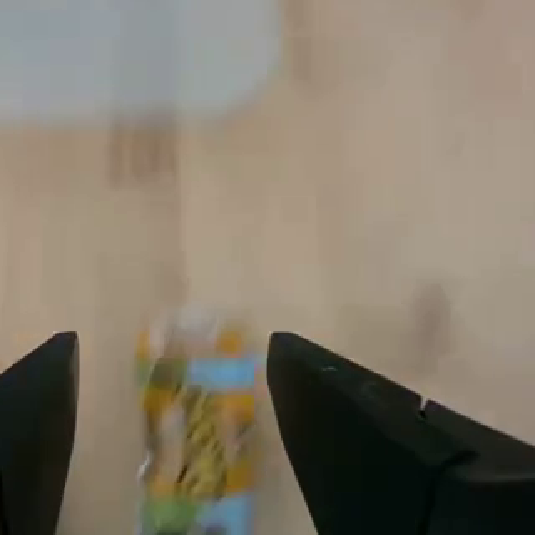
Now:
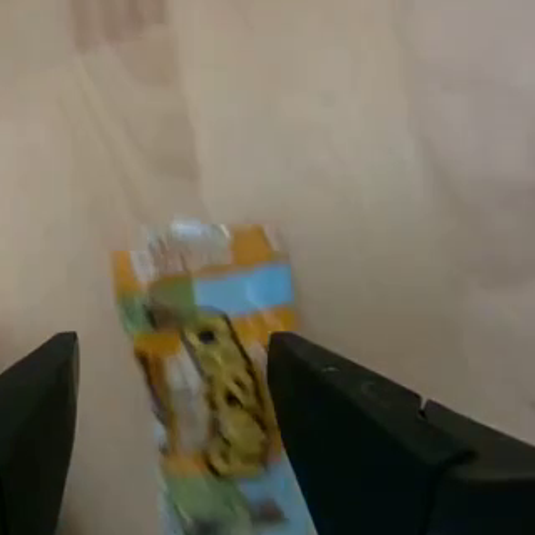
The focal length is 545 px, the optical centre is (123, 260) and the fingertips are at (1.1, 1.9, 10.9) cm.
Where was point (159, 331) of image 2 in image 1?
[161, 389]
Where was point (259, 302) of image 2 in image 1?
[231, 381]
